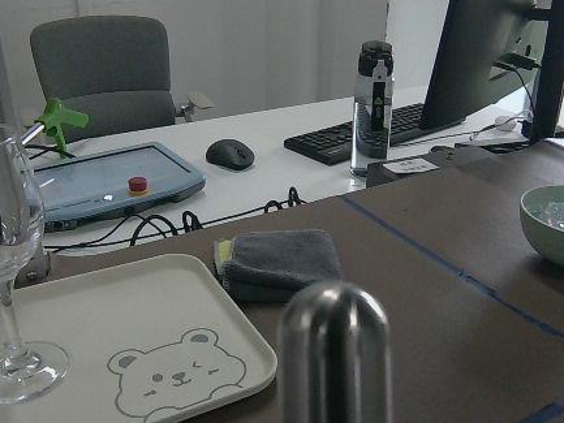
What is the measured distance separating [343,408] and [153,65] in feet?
6.953

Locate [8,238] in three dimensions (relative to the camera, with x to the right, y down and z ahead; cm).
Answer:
(-18.2, 1.8, 40.7)

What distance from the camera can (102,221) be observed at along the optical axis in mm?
944

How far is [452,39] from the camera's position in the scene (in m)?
0.858

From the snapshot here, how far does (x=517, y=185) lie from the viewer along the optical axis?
0.832 metres

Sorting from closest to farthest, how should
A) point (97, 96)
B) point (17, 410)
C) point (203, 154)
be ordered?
point (17, 410) → point (203, 154) → point (97, 96)

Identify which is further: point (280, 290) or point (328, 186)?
point (328, 186)

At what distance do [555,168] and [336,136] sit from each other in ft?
1.620

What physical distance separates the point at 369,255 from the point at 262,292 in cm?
14.2

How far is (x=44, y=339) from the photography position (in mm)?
519

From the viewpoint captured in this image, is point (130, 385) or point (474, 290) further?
point (474, 290)

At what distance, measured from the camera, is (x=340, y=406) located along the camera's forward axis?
0.319 ft

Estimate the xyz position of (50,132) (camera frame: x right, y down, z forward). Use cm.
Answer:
(-44.0, -15.1, 116.3)

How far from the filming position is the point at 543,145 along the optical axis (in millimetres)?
981

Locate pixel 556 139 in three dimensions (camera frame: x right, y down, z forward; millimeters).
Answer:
(456, -119, 1000)

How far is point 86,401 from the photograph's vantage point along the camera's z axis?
0.451m

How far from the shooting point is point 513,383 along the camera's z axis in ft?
1.553

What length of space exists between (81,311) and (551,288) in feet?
1.488

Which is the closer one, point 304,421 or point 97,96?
point 304,421

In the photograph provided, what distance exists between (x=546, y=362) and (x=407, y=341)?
0.114 meters

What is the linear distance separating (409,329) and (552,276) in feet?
0.619

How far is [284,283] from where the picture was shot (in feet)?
1.882

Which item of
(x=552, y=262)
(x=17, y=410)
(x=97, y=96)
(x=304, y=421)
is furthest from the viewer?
(x=97, y=96)
